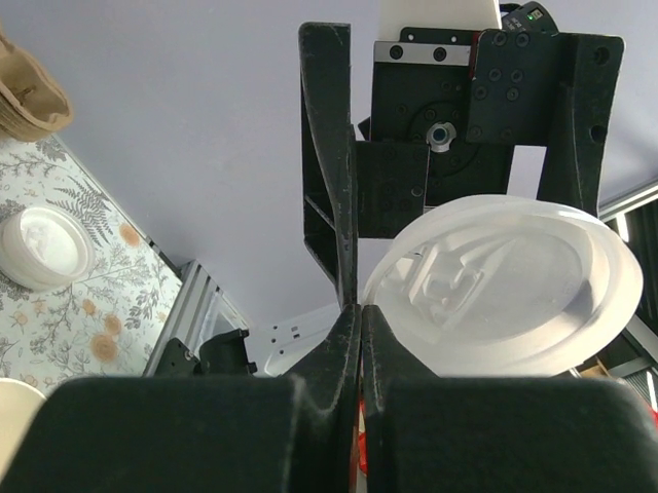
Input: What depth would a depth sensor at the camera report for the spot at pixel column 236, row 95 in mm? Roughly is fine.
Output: 737 millimeters
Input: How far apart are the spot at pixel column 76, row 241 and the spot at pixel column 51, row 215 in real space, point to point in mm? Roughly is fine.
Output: 41 millimeters
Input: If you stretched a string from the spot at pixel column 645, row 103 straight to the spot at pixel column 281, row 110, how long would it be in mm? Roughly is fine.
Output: 663 millimeters
